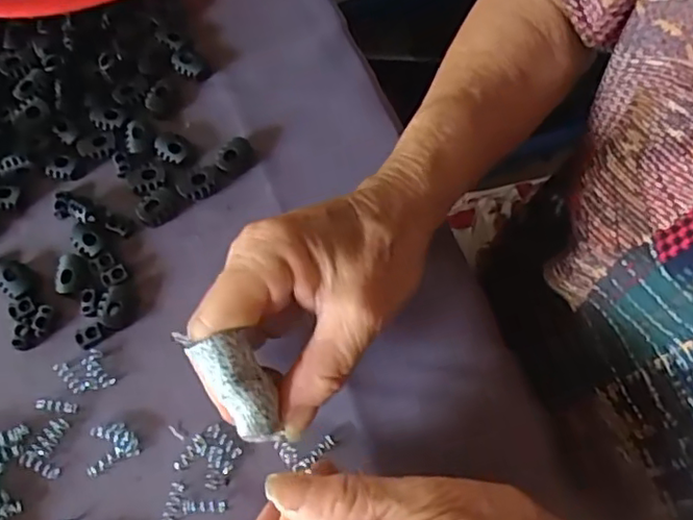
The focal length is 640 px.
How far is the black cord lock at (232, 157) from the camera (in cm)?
35.1
